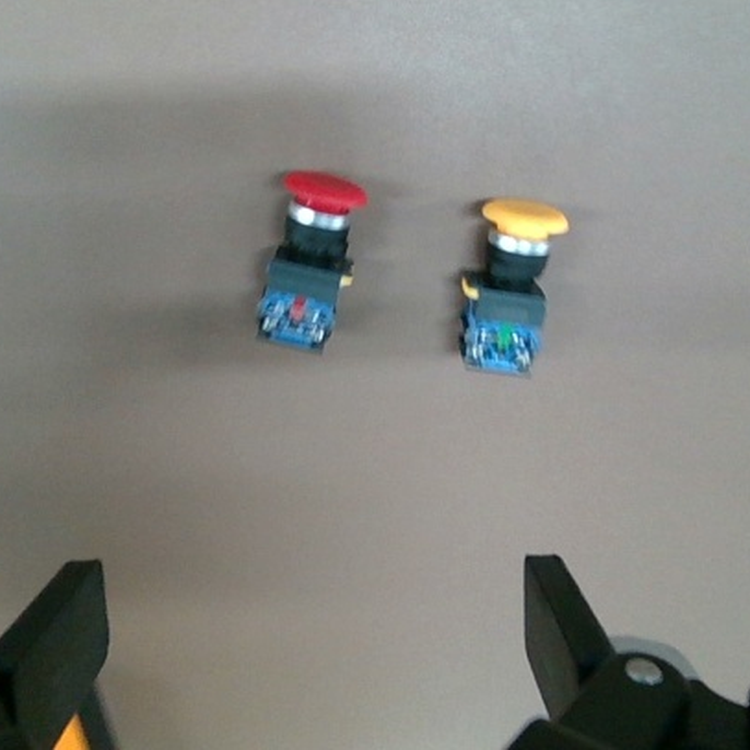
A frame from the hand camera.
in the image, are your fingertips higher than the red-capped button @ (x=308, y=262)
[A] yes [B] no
[B] no
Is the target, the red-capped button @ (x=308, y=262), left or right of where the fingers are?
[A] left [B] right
[A] left
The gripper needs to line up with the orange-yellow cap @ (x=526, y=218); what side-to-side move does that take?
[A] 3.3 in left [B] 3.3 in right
[B] 3.3 in right
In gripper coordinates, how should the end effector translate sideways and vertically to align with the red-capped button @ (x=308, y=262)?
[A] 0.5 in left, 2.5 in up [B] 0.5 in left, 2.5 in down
[A] 0.5 in left, 2.5 in up
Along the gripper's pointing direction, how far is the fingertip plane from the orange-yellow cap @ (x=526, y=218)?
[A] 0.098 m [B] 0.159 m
[B] 0.159 m
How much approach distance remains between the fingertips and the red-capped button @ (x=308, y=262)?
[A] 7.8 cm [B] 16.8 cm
[B] 16.8 cm
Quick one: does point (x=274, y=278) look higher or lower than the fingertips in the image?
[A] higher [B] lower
[A] higher
